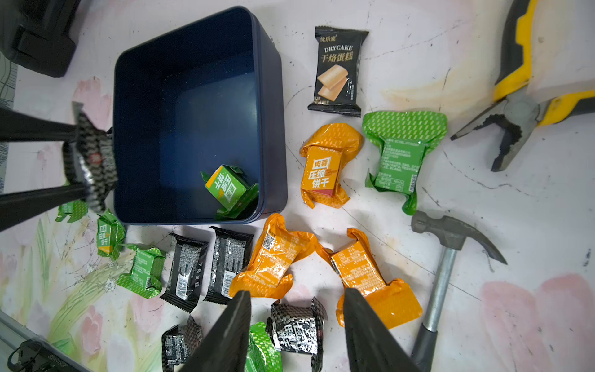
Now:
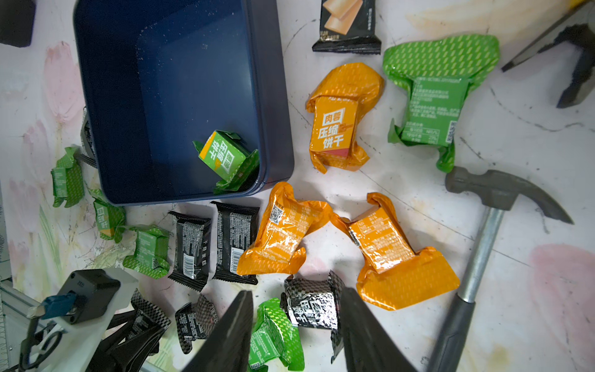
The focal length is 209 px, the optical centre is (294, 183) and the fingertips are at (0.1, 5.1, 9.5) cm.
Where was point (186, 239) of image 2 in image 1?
[183, 260]
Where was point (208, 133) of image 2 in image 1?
[215, 166]
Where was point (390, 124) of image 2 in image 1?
[367, 172]
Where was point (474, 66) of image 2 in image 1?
[430, 134]
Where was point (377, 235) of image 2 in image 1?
[355, 265]
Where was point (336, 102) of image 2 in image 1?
[324, 151]
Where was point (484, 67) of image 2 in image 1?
[437, 136]
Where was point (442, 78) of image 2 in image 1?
[406, 141]
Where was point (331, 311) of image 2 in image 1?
[312, 336]
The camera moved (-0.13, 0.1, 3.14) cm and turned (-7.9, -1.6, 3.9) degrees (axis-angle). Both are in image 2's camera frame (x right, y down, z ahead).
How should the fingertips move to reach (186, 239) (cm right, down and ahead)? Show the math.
Match in image 1: (183, 260)
Lens distortion: small, but non-square pixels can throw off triangulation
Depth ~ 22.7 cm
Right of the camera ~ -11.7 cm
Down from the camera ~ 5.7 cm
From the fingertips = (right, down, depth) - fingertips = (-11.7, 5.7, 22.7) - (0.1, 5.1, 9.5) = (-11.8, 0.6, 13.2) cm
Between the fingers? no
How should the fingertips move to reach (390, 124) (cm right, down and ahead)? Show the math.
Match in image 1: (367, 172)
Lens distortion: small
Without the rotation = (367, 172) rotated by (7.9, 1.6, -3.9) degrees = (373, 137)
Disparity in x = 373 - 390 = -17 px
Pixels from centre = 373 - 294 = 79 px
Depth = (focal length * move right - pixels from centre * move ahead) / disparity = (209 * (-0.13) - 79 * 3.14) / (-17) = (-27.17 - 248.06) / (-17) = -275.23 / (-17) = 16.2 cm
Right of the camera ~ 7.5 cm
Down from the camera ~ -4.2 cm
From the fingertips = (right, down, depth) - fingertips = (7.5, -4.2, 16.2) - (0.1, 5.1, 9.5) = (7.4, -9.3, 6.7) cm
Between the fingers? no
